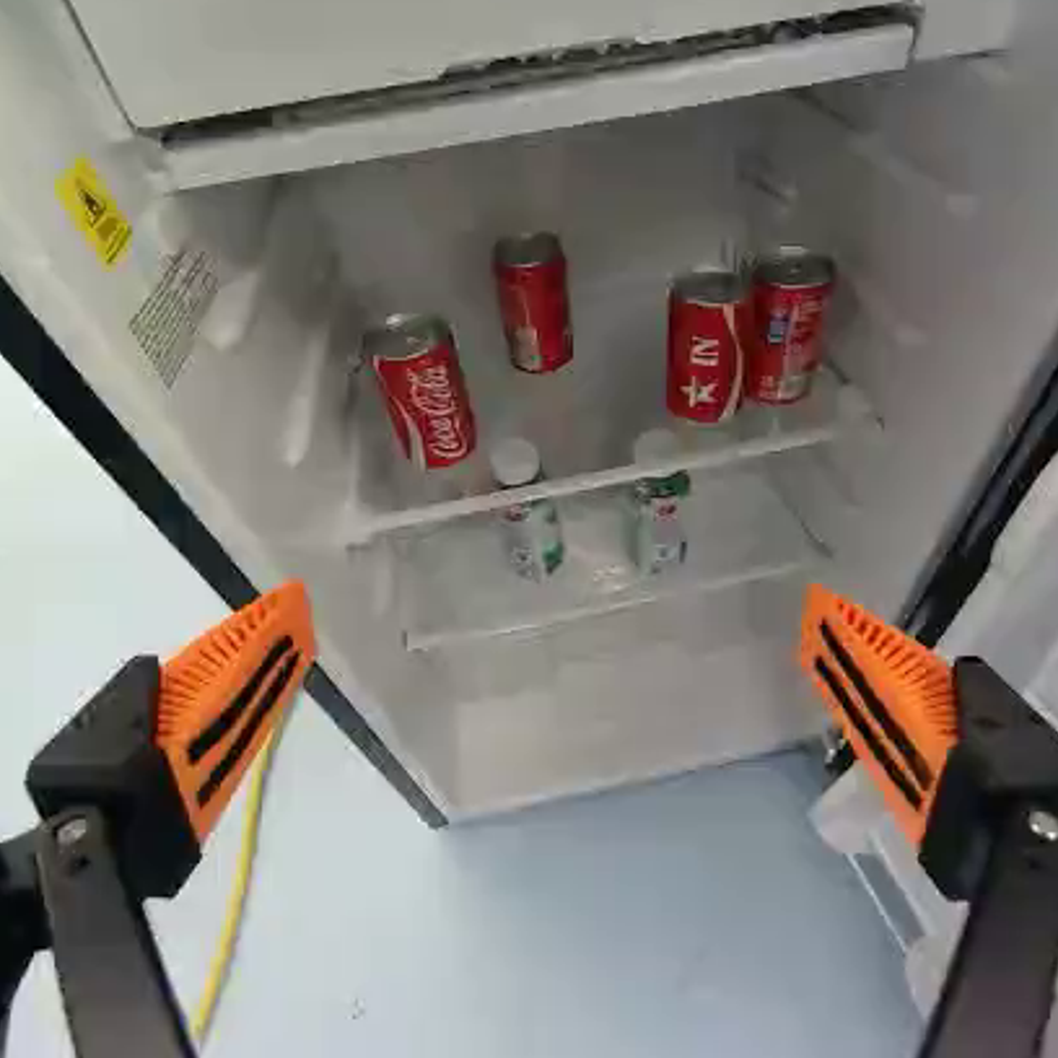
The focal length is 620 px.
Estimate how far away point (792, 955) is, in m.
0.548
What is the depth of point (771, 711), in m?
0.681
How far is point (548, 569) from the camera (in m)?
0.587
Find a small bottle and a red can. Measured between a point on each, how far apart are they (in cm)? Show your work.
Small bottle: at (535, 540), depth ≈ 56.3 cm
Red can: at (413, 346), depth ≈ 39.9 cm
Gap across the image ≈ 16.3 cm
Depth gap = 56.3 - 39.9 = 16.4 cm
Distance = sqrt(gap across the image^2 + depth gap^2) = sqrt(16.3^2 + 16.4^2) = 23.1 cm
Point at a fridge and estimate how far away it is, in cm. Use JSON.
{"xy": [206, 94], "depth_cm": 24.0}
